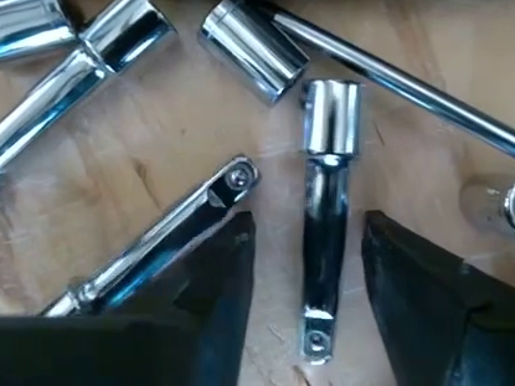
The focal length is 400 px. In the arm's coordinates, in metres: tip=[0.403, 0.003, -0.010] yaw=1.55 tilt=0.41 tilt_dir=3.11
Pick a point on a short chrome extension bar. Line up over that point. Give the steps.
Short chrome extension bar: at (324, 207)
Spot straight below the gripper: (307, 230)
Offset right in the picture ≈ 0.003 m
Offset up in the picture ≈ 0.007 m
Picture right, in the arm's axes = (cos(yaw), sin(yaw)) = (cos(1.55), sin(1.55)) = (0.021, 1.000)
Picture up, in the arm's axes = (-sin(yaw), cos(yaw)) = (-1.000, 0.021)
Move = offset right × picture right + offset up × picture up = 0.003 × (0.021, 1.000) + 0.007 × (-1.000, 0.021) = (-0.007, 0.003) m
New position = tip + move = (0.403, 0.003) + (-0.007, 0.003) = (0.396, 0.006) m
Length of the move = √((-0.007)² + 0.003²) = 0.008 m
Lined up already (within 0.02 m)? 0.008 < 0.02, so yes
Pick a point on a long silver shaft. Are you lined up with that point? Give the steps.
Long silver shaft: at (434, 97)
Spot straight below the gripper: (307, 230)
Offset right in the picture ≈ 0.031 m
Offset up in the picture ≈ 0.035 m
Picture right, in the arm's axes = (cos(yaw), sin(yaw)) = (cos(1.55), sin(1.55)) = (0.021, 1.000)
Picture up, in the arm's axes = (-sin(yaw), cos(yaw)) = (-1.000, 0.021)
Move = offset right × picture right + offset up × picture up = 0.031 × (0.021, 1.000) + 0.035 × (-1.000, 0.021) = (-0.034, 0.032) m
New position = tip + move = (0.403, 0.003) + (-0.034, 0.032) = (0.369, 0.035) m
Length of the move = √((-0.034)² + 0.032²) = 0.047 m
Lined up (within 0.02 m)? 0.047 ≥ 0.02, so no
